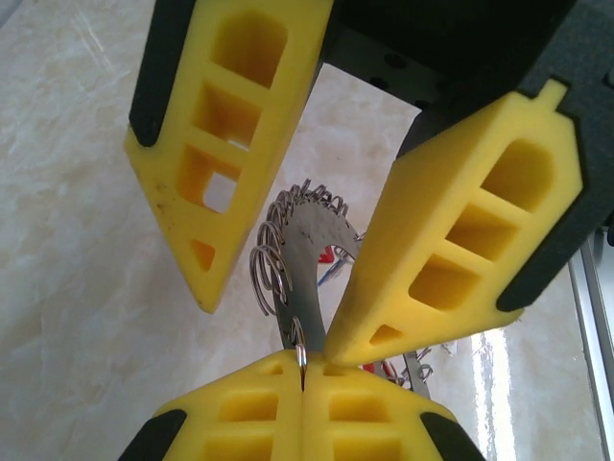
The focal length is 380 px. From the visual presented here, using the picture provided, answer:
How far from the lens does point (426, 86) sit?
10.5 cm

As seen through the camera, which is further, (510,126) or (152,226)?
(152,226)

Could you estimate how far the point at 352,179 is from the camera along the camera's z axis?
376mm

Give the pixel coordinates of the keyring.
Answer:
(302, 240)

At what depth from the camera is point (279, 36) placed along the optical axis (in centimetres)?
6.2

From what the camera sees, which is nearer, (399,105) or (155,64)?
(155,64)

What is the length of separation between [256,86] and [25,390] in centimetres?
34.7

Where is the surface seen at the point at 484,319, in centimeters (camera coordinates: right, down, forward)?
(3.5, 1.6, 7.2)

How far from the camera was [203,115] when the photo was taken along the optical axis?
6.8 cm

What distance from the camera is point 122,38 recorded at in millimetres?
500

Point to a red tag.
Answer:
[331,255]

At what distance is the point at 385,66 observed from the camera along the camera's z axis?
0.105 metres

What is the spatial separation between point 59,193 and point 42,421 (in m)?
0.216

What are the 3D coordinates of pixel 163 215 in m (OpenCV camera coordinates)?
(-0.026, -0.003, 0.070)

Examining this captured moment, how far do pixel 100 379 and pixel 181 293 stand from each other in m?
0.090

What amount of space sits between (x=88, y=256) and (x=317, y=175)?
230 mm

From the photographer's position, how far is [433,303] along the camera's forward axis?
0.255 feet

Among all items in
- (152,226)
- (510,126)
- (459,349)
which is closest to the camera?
(510,126)

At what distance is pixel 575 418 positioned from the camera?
0.881 feet
